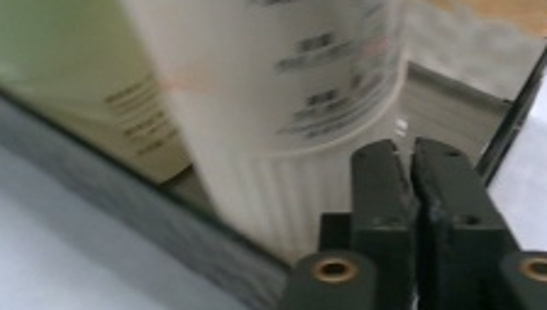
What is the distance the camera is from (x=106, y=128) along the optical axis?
20.6 cm

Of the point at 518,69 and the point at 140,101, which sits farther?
the point at 518,69

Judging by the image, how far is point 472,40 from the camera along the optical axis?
0.775 feet

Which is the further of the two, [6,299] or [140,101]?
[6,299]

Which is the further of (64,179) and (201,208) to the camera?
(64,179)

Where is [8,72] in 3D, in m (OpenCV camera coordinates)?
(-0.083, -0.027, 0.184)

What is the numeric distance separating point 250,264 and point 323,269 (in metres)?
0.082

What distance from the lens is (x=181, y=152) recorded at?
23.8cm

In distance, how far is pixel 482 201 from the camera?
0.263ft

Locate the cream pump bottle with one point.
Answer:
(262, 45)

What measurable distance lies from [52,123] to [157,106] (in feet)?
0.141

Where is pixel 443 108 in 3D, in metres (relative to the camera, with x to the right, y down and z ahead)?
(0.084, -0.023, 0.252)

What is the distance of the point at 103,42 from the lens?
18.1 centimetres

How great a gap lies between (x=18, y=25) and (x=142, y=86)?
0.147 feet

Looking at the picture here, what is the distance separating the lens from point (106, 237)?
0.239 metres

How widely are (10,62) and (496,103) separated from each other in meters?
0.202

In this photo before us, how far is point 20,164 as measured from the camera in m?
0.270

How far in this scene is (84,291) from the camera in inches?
8.92
